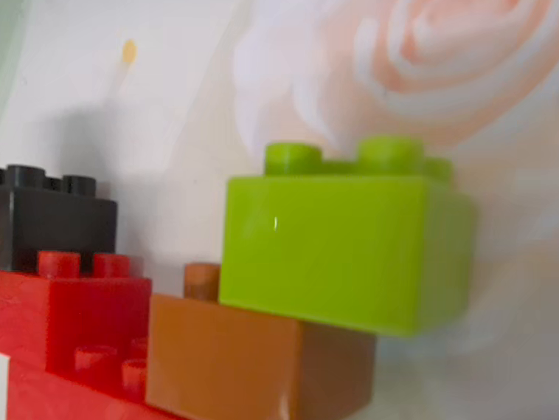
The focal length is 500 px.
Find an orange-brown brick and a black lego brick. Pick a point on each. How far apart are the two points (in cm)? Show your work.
Orange-brown brick: at (269, 378), depth ≈ 8.0 cm
Black lego brick: at (23, 212), depth ≈ 12.1 cm
Offset in the image plane ≈ 6.5 cm
Depth offset = 12.1 - 8.0 = 4.1 cm
Distance = √(offset in the image plane² + depth offset²) = √(6.5² + 4.1²) = 7.7 cm
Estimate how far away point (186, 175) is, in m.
0.127
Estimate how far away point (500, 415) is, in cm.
8.5
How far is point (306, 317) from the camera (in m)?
0.076
